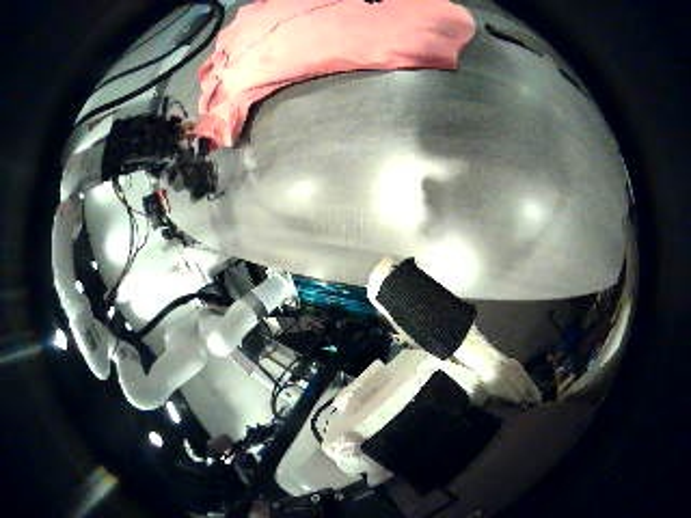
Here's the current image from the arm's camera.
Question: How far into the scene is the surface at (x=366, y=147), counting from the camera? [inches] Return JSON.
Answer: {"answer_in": 7.5}

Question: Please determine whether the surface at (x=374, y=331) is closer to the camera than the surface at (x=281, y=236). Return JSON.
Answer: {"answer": false}

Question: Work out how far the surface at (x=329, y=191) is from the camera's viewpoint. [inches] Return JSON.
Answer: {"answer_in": 9.6}

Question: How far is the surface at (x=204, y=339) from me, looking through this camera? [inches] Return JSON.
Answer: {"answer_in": 12.2}

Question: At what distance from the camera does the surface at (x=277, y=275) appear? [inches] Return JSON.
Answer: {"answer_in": 21.2}

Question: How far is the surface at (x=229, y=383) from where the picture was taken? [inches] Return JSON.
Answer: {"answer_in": 119.2}

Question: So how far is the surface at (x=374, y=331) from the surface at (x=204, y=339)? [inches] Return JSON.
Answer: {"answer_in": 19.3}

